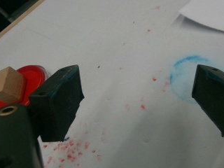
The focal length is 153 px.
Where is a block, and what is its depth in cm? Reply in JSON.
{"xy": [8, 85], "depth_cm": 15.9}
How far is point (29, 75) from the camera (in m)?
0.191
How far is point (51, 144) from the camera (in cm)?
14.2
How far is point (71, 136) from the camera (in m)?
0.140
